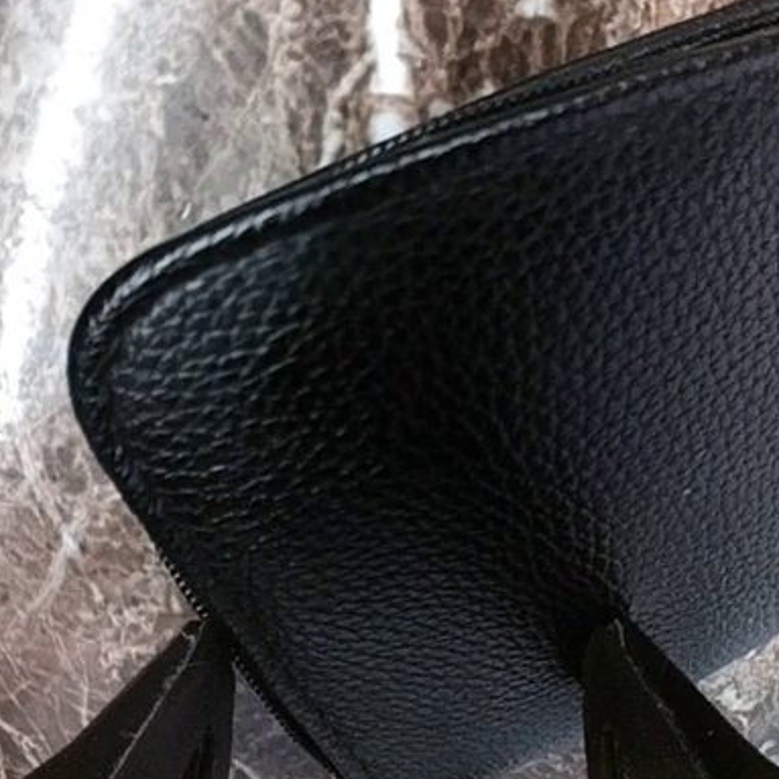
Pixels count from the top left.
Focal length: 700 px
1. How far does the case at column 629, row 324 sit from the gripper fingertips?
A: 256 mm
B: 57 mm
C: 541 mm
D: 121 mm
B: 57 mm
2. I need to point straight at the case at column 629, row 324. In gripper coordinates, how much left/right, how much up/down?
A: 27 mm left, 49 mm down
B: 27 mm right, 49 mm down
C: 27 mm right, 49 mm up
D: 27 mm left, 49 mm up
C: 27 mm right, 49 mm up
